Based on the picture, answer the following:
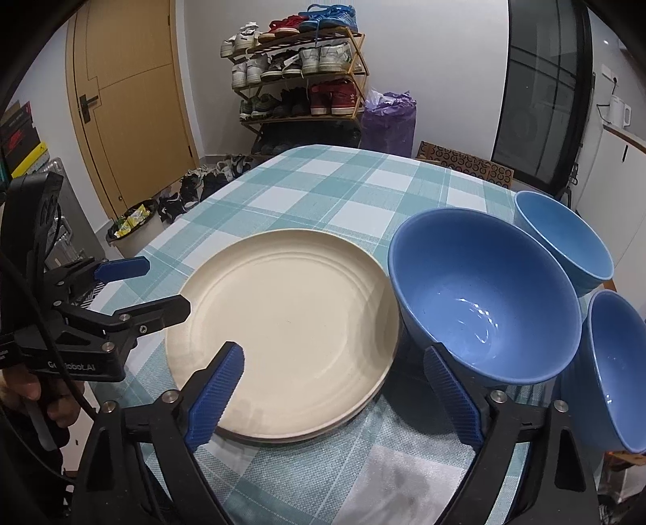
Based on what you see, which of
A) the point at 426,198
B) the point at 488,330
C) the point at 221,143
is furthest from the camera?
the point at 221,143

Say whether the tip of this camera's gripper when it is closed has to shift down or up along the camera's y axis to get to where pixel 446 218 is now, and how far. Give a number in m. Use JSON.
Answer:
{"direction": "up", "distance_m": 0.092}

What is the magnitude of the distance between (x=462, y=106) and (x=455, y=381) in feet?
4.05

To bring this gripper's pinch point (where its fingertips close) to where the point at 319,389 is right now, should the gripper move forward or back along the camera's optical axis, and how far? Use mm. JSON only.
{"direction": "forward", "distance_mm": 48}

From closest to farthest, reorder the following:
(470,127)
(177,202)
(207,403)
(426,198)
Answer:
(207,403), (426,198), (470,127), (177,202)

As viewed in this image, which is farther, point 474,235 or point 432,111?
point 432,111

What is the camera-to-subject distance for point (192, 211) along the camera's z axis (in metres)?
0.38

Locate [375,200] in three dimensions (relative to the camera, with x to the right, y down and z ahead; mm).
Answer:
(65, -124, 376)

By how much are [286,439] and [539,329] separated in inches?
8.25

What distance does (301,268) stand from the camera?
25.2 cm

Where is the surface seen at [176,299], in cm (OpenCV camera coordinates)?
(-9.9, 1.3, 13.2)

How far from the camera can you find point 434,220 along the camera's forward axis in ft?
0.67

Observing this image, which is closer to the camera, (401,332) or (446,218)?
(401,332)

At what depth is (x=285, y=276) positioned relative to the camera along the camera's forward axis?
0.818 ft

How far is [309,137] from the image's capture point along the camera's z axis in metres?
1.13

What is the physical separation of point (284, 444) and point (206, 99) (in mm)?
2161

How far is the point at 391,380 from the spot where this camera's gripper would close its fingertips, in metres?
0.09

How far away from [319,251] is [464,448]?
0.23 metres

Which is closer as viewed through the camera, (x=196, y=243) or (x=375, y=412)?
(x=375, y=412)

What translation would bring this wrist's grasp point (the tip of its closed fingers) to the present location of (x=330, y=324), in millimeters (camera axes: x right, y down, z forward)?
(-4, 3, 89)

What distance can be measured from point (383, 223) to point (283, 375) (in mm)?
240

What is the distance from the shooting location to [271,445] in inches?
5.88

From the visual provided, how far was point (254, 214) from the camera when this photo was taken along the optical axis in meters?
0.36

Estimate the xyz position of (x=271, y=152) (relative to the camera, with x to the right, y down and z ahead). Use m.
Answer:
(-0.333, -0.665, 1.156)

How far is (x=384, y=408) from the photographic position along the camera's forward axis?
169 millimetres

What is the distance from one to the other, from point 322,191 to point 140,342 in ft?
1.15

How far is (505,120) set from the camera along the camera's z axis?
45.21 inches
